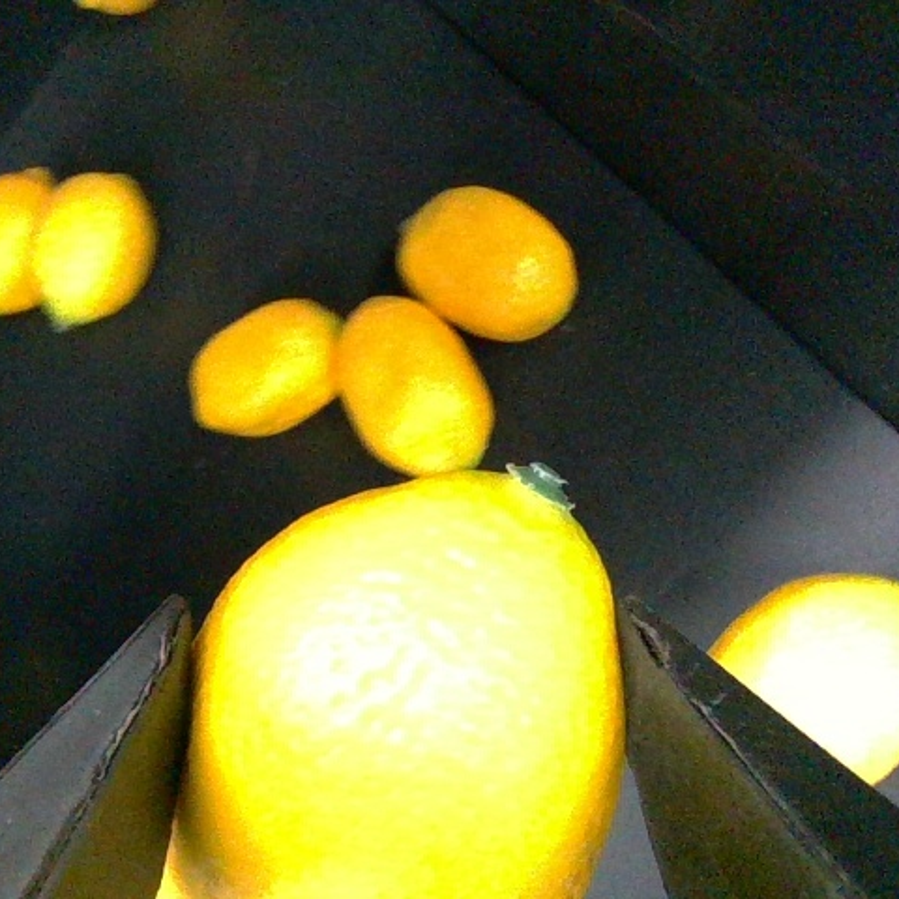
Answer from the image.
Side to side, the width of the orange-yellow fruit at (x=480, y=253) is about 6 centimeters.
